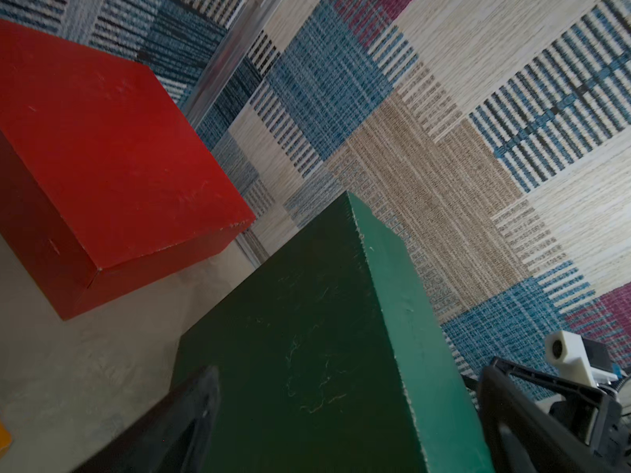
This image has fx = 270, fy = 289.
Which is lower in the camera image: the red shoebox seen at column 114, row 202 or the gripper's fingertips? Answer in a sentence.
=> In the camera image, the gripper's fingertips appear lower than the red shoebox seen at column 114, row 202.
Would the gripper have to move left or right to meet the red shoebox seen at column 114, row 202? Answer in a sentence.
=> Horizontally, the red shoebox seen at column 114, row 202 is offset from the gripper to the left.
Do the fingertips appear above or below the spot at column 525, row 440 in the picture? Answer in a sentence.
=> The fingertips appear above the spot at column 525, row 440 in the picture.
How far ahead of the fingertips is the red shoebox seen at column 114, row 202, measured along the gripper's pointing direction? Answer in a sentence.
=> Moving straight along its axis, the tool tip reaches the level of the red shoebox seen at column 114, row 202 after 22.5 centimeters.
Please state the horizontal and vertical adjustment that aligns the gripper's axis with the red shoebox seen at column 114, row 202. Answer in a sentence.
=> The in-plane displacement from the gripper axis to the red shoebox seen at column 114, row 202 amounts to 27.3 centimeters to the left and 2.5 centimeters down.
